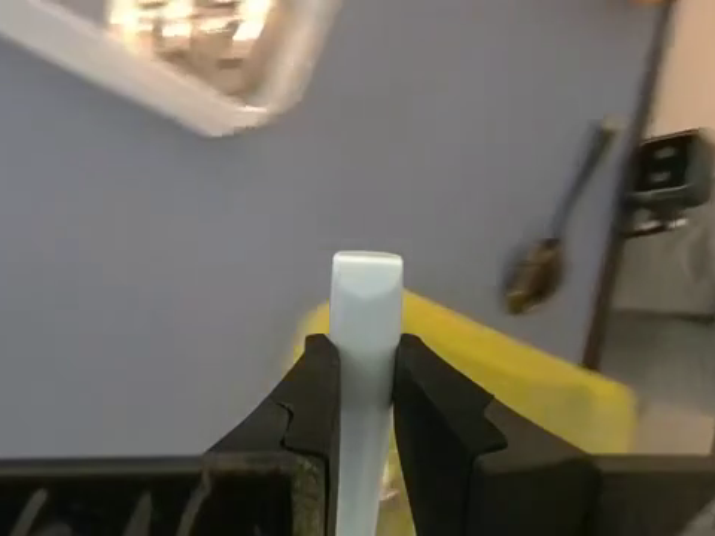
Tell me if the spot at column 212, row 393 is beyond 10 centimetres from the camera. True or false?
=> true
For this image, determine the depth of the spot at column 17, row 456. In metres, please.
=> 0.205 metres
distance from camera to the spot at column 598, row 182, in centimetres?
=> 36.3 centimetres
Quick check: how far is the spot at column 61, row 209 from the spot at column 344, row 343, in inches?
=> 7.1 inches
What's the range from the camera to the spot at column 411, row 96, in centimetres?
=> 29.5 centimetres
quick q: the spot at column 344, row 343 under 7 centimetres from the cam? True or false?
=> false
